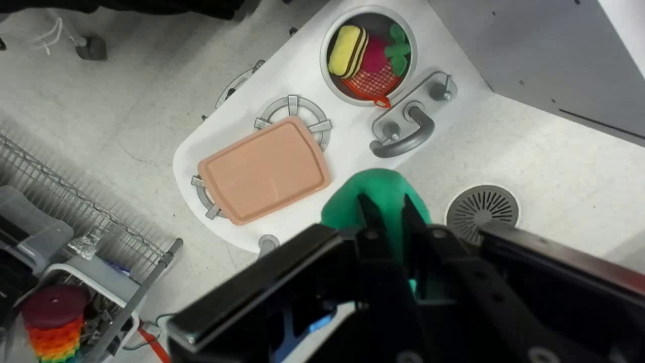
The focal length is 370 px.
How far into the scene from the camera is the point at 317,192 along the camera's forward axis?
704 millimetres

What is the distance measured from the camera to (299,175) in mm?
679

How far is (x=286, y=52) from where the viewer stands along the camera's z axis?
637 millimetres

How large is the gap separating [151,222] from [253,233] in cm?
71.2

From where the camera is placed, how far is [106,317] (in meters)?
1.211

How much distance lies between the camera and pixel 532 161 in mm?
1092

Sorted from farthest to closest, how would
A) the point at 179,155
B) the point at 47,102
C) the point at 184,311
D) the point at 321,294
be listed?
the point at 47,102
the point at 179,155
the point at 321,294
the point at 184,311

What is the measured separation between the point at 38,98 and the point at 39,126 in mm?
92

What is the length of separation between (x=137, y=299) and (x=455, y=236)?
1.074m

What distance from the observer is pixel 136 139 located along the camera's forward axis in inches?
46.77

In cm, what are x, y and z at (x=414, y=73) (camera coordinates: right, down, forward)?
(15.9, -18.5, 63.3)

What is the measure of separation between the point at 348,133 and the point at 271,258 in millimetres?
571

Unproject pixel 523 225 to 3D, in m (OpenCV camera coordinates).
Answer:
(0.635, 0.137, 1.164)

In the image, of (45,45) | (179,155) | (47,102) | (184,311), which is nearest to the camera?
(184,311)

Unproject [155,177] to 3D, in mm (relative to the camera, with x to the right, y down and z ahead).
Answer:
(-551, -14, 1231)

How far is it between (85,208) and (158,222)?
0.739ft

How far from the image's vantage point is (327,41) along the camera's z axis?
625 millimetres

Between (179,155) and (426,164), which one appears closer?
(179,155)

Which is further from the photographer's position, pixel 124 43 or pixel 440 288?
pixel 124 43

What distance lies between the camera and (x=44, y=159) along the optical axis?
1219 mm

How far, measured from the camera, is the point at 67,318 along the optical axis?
41.96 inches

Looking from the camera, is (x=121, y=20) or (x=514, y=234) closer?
(x=514, y=234)

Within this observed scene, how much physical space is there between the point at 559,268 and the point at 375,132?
56.3 centimetres
